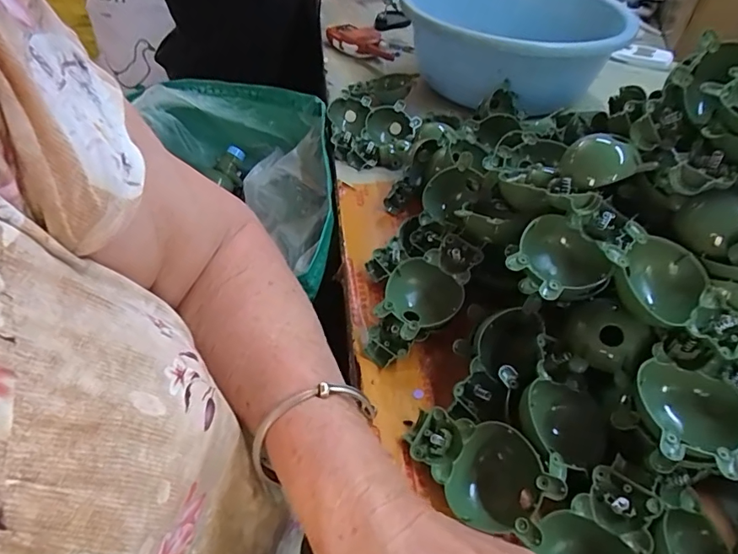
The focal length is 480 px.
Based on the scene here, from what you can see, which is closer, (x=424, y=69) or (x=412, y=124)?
(x=412, y=124)

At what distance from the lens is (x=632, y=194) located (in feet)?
1.150

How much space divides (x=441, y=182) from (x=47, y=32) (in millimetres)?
311

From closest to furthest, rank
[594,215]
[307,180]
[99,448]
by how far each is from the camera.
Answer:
1. [99,448]
2. [594,215]
3. [307,180]

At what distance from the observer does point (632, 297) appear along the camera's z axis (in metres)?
0.287

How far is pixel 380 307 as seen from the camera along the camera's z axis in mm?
369

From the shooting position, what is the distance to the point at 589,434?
298mm

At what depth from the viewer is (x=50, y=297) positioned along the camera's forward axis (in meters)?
0.162

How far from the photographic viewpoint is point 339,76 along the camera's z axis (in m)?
0.783

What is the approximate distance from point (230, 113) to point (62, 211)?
518 millimetres

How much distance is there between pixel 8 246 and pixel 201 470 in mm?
116

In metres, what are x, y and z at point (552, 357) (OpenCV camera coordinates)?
(0.122, 0.054, 0.312)

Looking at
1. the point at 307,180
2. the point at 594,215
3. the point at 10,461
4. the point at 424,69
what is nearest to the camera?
the point at 10,461

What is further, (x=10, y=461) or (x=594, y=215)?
(x=594, y=215)

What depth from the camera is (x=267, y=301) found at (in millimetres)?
274

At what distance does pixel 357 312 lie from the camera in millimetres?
404

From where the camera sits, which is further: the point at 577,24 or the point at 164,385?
the point at 577,24

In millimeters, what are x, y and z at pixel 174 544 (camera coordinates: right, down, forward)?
(-81, 112, 201)

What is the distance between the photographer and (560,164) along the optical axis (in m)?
0.363

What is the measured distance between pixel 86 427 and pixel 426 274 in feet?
0.887

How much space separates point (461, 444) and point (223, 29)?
96.5cm

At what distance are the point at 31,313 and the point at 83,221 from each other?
1.76 inches

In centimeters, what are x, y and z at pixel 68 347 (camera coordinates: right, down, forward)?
(-9.9, 2.3, 16.0)
